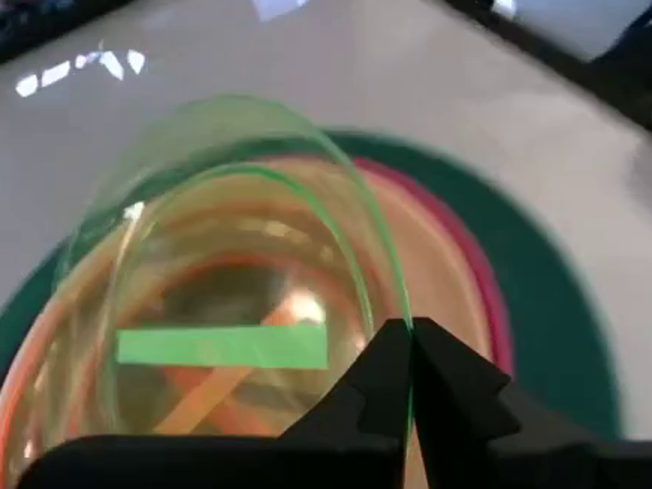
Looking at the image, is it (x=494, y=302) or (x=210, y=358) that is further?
(x=210, y=358)

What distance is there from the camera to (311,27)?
15.33 inches

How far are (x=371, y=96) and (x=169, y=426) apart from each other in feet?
0.776

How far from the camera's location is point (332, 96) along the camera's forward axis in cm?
33.3

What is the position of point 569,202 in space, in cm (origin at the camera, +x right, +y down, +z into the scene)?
(12.6, -2.2, 24.2)

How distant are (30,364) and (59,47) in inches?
14.64

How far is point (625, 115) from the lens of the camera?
0.265 metres

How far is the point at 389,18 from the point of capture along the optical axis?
37.2 cm

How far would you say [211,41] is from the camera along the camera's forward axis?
41.0cm

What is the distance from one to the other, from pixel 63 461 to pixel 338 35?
382mm

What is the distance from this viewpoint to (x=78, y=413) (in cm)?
19.1

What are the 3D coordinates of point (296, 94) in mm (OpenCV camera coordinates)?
(-20, -105, 343)

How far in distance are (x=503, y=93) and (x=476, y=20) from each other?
0.082m

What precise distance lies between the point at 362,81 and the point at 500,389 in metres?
0.298

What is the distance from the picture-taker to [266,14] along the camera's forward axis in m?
0.417

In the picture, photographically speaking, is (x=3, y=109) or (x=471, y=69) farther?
(x=3, y=109)

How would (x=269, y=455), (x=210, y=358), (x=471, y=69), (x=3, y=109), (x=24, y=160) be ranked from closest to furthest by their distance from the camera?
1. (x=269, y=455)
2. (x=210, y=358)
3. (x=471, y=69)
4. (x=24, y=160)
5. (x=3, y=109)

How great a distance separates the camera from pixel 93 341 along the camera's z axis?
0.205 metres

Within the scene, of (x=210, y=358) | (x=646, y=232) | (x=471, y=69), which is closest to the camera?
(x=210, y=358)

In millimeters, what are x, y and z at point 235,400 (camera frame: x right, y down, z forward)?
(-33, 58, 181)

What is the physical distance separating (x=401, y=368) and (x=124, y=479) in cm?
4.9

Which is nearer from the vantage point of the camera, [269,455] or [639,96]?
[269,455]

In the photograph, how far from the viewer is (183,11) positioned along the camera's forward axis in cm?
45.2
